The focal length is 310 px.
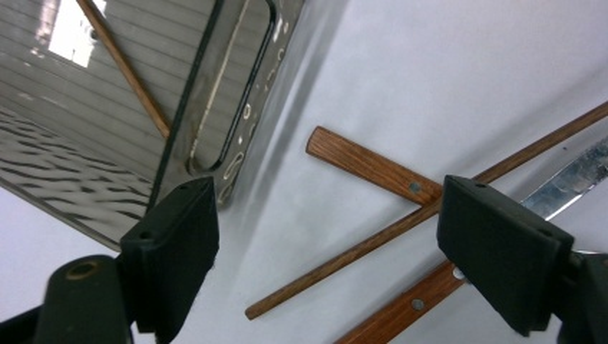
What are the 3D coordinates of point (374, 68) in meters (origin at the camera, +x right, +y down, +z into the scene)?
(0.039, -0.057, 0.171)

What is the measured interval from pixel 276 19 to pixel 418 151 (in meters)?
0.099

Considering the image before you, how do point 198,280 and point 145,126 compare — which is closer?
point 198,280

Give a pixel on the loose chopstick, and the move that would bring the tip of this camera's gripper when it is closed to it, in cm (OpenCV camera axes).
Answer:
(359, 248), offset (2.1, 3.5, 6.0)

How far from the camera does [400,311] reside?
0.167m

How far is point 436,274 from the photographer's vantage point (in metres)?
0.162

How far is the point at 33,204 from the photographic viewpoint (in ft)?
0.436

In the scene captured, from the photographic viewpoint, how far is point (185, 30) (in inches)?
7.64

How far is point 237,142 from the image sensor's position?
166mm

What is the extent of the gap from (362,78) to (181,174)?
0.108 m

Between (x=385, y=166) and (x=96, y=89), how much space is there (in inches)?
7.77

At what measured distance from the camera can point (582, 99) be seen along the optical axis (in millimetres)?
150

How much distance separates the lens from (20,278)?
23.5cm

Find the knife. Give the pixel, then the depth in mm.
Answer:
(405,307), 166 mm

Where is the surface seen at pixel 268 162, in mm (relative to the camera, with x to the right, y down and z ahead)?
(-21, -6, 187)

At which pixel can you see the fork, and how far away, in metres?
(372, 172), 0.166 metres

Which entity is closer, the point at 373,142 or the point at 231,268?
the point at 373,142

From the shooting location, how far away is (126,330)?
1.87 inches

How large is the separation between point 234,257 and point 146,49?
0.477 ft
